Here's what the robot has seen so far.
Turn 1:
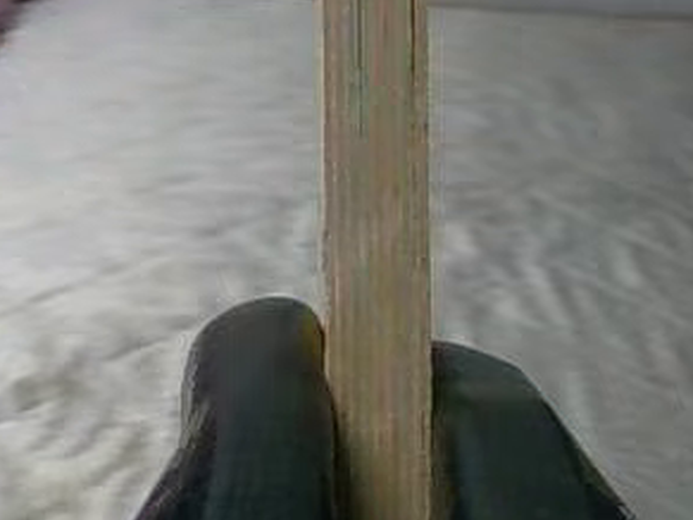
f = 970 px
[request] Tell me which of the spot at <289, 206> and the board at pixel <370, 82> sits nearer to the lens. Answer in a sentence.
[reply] Of the spot at <289, 206> and the board at pixel <370, 82>, nearest the camera position is the board at pixel <370, 82>.
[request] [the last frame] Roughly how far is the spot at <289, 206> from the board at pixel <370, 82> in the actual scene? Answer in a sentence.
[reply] The segment joining the spot at <289, 206> and the board at pixel <370, 82> has a length of 774 millimeters.
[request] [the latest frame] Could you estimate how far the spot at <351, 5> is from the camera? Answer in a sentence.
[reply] The distance between the lens and the spot at <351, 5> is 85 millimeters.
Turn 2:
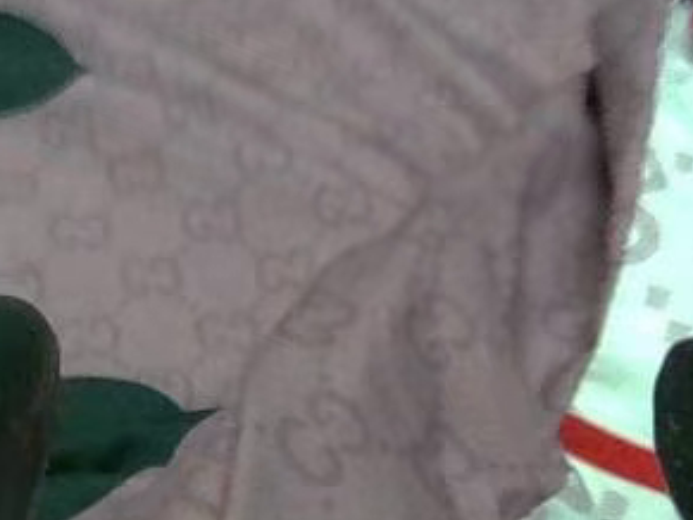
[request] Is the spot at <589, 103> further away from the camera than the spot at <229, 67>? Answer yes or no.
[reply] No
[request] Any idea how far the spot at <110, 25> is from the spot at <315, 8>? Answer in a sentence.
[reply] The spot at <315, 8> lies at a distance from the spot at <110, 25> of about 75 millimeters.
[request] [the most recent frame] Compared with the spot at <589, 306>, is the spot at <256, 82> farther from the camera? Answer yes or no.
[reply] Yes
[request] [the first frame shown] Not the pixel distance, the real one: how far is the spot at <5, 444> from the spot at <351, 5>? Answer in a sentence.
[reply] A string stretched from the spot at <5, 444> to the spot at <351, 5> would measure 555 millimeters.
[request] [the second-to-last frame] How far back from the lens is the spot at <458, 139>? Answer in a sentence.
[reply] The image puts the spot at <458, 139> at a depth of 996 millimeters.
